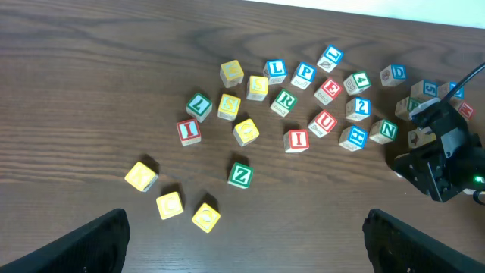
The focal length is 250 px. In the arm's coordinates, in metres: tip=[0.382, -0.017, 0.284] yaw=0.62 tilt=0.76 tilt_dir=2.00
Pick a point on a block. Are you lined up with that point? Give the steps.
Block: pixel (206, 217)
Where the gripper would land if lowered straight down: (210, 213)
Error right in the picture ≈ -0.005 m
Error up in the picture ≈ -0.005 m
Picture right, in the arm's axes = (cos(yaw), sin(yaw)) = (cos(0.62), sin(0.62)) = (0.814, 0.581)
Picture up, in the arm's axes = (-sin(yaw), cos(yaw)) = (-0.581, 0.814)
Move = error right * picture right + error up * picture up = -0.005 * (0.814, 0.581) + (-0.005) * (-0.581, 0.814) = (-0.001, -0.007) m
Goal = tip + move = (0.382, -0.017) + (-0.001, -0.007) = (0.381, -0.024) m
Length of the move = sqrt((-0.001)^2 + (-0.007)^2) = 0.007 m
Lined up (within 0.02 m)? 0.007 < 0.02, so yes
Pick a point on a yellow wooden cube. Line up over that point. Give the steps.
Yellow wooden cube: pixel (169, 203)
Where the gripper would land if lowered straight down: (210, 213)
Error right in the picture ≈ -0.056 m
Error up in the picture ≈ 0.013 m
Picture right, in the arm's axes = (cos(yaw), sin(yaw)) = (cos(0.62), sin(0.62)) = (0.814, 0.581)
Picture up, in the arm's axes = (-sin(yaw), cos(yaw)) = (-0.581, 0.814)
Move = error right * picture right + error up * picture up = -0.056 * (0.814, 0.581) + 0.013 * (-0.581, 0.814) = (-0.053, -0.022) m
Goal = tip + move = (0.382, -0.017) + (-0.053, -0.022) = (0.329, -0.039) m
Length of the move = sqrt((-0.053)^2 + (-0.022)^2) = 0.057 m
Already lined up (within 0.02 m)? 0.057 >= 0.02, so no
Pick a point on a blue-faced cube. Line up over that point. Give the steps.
Blue-faced cube: pixel (275, 72)
Where the gripper would land if lowered straight down: (210, 213)
Error right in the picture ≈ 0.098 m
Error up in the picture ≈ 0.227 m
Picture right, in the arm's axes = (cos(yaw), sin(yaw)) = (cos(0.62), sin(0.62)) = (0.814, 0.581)
Picture up, in the arm's axes = (-sin(yaw), cos(yaw)) = (-0.581, 0.814)
Move = error right * picture right + error up * picture up = 0.098 * (0.814, 0.581) + 0.227 * (-0.581, 0.814) = (-0.052, 0.242) m
Goal = tip + move = (0.382, -0.017) + (-0.052, 0.242) = (0.330, 0.225) m
Length of the move = sqrt((-0.052)^2 + 0.242^2) = 0.248 m
Already lined up (within 0.02 m)? 0.248 >= 0.02, so no
